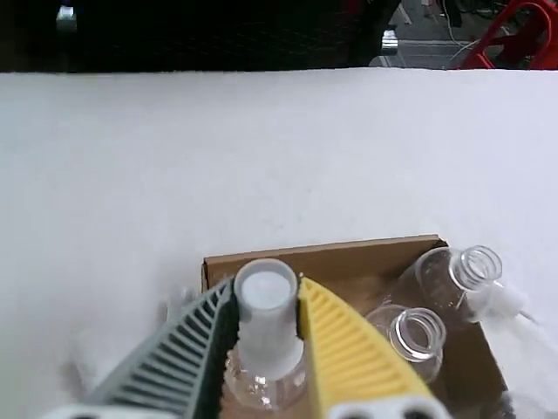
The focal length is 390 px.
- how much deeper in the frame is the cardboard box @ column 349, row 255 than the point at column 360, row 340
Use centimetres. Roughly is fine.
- 16 centimetres.
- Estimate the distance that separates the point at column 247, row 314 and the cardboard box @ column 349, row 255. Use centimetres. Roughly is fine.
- 15 centimetres.
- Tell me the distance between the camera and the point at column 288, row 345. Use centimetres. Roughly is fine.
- 13 centimetres.
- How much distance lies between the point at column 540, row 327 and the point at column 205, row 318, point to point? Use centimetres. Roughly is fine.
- 30 centimetres.
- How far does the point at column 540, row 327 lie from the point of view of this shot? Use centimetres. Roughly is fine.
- 30 centimetres.
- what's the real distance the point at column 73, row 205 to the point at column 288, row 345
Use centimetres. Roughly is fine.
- 24 centimetres.
